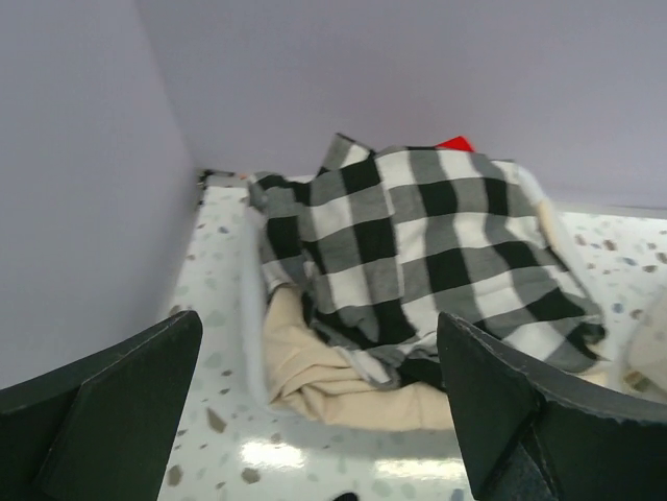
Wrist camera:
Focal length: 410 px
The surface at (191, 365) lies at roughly 13.8 centimetres from the camera.
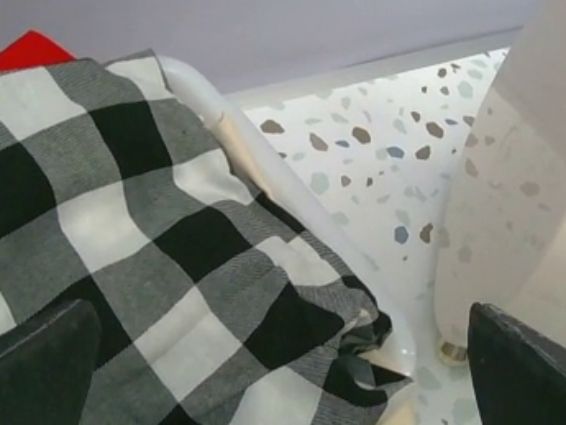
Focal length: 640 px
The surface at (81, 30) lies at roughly 44.9 centimetres from the camera.
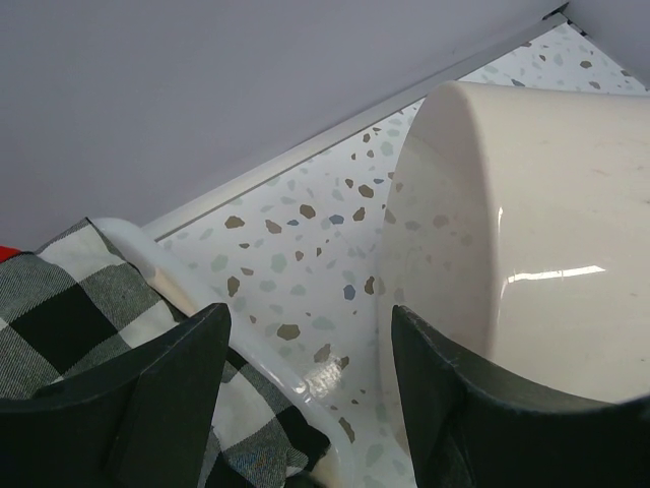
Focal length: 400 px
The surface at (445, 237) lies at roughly 19.7 centimetres from the camera.
